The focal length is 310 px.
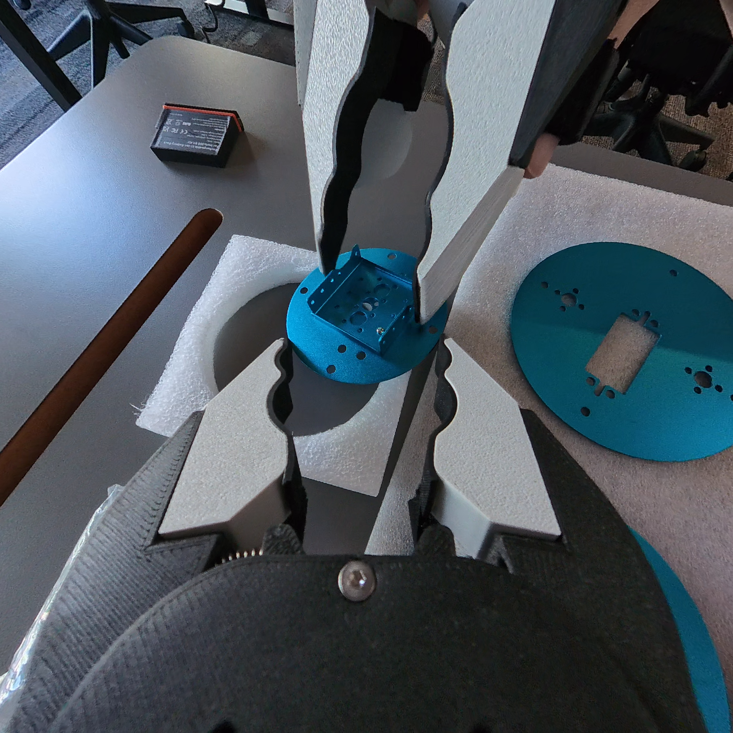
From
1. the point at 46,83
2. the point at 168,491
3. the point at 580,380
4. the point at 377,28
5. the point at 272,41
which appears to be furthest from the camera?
the point at 272,41

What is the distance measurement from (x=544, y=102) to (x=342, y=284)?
10.1 cm

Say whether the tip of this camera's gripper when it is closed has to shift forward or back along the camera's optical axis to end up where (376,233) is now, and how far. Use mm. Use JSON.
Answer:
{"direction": "forward", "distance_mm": 40}

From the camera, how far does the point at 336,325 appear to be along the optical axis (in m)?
0.15

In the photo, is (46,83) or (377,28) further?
(46,83)

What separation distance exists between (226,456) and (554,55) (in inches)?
5.00

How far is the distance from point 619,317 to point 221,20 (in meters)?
2.29

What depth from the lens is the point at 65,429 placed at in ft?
0.52

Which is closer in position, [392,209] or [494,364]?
[494,364]

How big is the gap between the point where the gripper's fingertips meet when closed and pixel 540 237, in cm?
12.5

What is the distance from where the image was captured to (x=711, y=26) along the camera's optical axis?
2.074 feet

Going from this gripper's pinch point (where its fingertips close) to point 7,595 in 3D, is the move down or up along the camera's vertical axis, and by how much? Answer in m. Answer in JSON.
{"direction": "down", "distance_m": 0.115}

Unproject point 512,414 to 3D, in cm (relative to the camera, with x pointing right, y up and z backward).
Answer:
(4.2, -1.4, -8.9)

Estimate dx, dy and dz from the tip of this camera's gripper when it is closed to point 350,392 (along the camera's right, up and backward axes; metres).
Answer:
(-0.008, -0.028, -0.006)

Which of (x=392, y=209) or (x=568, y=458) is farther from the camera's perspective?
(x=392, y=209)

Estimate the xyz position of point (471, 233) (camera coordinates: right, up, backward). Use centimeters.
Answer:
(3.6, 4.5, -10.5)

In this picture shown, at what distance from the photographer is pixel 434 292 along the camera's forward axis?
0.12 m

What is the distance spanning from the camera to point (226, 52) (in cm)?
26.2

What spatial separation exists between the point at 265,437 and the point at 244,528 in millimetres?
23

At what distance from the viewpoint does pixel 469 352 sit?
0.16 metres

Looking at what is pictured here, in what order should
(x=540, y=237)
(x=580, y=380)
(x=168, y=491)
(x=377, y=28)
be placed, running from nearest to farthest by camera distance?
(x=168, y=491) → (x=377, y=28) → (x=580, y=380) → (x=540, y=237)

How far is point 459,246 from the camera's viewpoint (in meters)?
0.11

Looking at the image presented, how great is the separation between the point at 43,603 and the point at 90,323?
0.14 m

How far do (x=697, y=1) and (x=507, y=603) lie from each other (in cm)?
122.8

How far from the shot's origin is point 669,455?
0.456ft

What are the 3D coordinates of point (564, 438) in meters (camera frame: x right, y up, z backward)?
(0.094, -0.034, -0.146)

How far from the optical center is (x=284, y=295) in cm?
18.0
